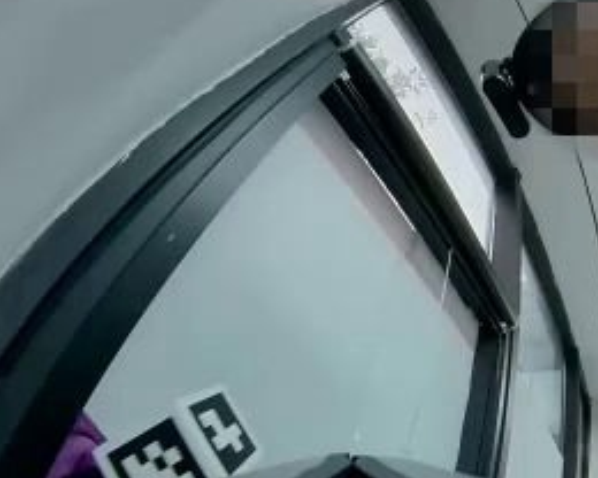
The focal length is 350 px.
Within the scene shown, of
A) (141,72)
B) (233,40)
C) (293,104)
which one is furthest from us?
(293,104)

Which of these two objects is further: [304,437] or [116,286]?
[304,437]

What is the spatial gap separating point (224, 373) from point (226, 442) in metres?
0.186

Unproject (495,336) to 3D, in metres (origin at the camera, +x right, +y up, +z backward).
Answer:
(0.602, -0.291, -0.927)

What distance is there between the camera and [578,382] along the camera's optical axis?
231.9cm

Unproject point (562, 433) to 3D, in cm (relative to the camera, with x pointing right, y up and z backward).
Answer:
(215.5, -156.4, -207.0)

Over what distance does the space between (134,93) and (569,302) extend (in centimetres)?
271.5

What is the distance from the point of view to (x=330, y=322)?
1.795 ft

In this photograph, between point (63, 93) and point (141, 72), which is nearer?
point (63, 93)

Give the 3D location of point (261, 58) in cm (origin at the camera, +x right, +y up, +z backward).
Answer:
(-5.4, 23.9, -44.8)

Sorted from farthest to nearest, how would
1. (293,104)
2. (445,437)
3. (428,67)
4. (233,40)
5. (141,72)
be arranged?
1. (428,67)
2. (445,437)
3. (293,104)
4. (233,40)
5. (141,72)

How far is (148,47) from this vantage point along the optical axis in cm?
29.6

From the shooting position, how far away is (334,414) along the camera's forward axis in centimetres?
49.9

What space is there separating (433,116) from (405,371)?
101.2 centimetres

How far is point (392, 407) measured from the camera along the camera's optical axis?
60.2 cm

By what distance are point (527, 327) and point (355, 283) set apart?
5.998 ft

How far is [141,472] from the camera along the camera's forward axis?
0.182m

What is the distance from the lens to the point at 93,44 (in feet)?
0.809

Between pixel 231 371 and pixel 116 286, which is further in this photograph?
pixel 231 371

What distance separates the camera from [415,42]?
1299mm

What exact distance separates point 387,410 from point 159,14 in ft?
2.212

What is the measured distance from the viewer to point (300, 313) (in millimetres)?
508

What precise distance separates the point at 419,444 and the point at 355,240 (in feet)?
1.531
